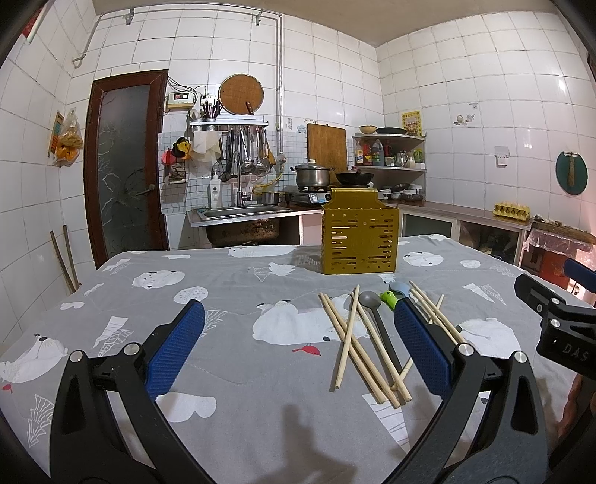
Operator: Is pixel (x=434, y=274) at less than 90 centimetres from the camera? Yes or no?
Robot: Yes.
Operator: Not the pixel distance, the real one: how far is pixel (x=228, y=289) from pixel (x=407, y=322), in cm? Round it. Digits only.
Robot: 34
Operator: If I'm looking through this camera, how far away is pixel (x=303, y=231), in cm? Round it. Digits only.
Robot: 138
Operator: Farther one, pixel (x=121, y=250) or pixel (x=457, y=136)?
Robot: pixel (x=457, y=136)
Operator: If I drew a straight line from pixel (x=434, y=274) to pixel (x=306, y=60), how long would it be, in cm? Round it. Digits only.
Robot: 218
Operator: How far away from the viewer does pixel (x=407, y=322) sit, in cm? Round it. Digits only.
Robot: 9
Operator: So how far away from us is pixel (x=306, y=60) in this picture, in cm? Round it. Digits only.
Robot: 171
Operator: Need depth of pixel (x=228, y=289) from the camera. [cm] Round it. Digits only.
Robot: 38
